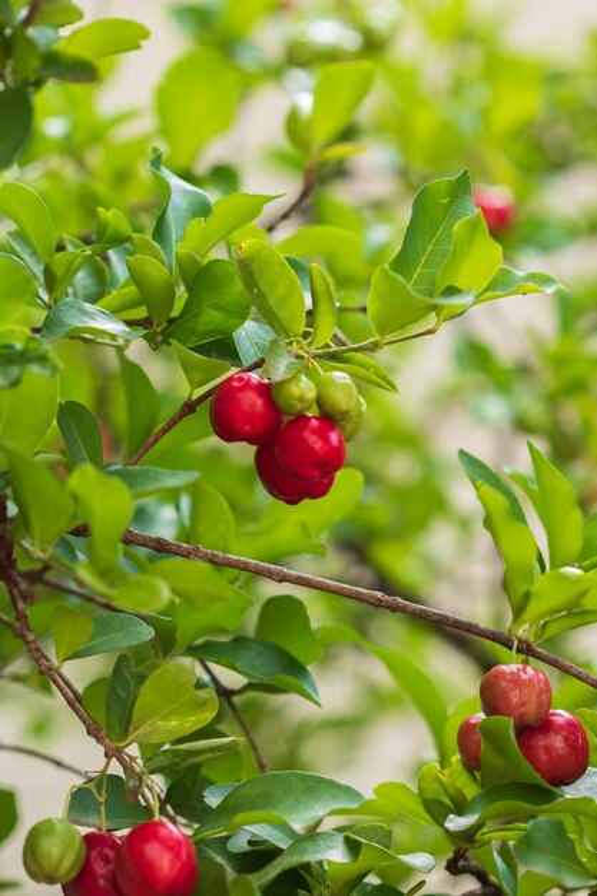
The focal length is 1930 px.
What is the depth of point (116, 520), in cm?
50.1
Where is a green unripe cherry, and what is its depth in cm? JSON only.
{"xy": [53, 852], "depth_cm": 51.5}
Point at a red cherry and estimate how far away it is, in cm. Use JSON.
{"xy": [285, 480], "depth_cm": 55.8}
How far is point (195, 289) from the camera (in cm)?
57.2
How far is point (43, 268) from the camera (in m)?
0.584
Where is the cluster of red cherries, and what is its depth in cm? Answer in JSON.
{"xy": [291, 428], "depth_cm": 54.5}
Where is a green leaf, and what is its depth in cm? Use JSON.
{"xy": [281, 802], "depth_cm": 54.3}
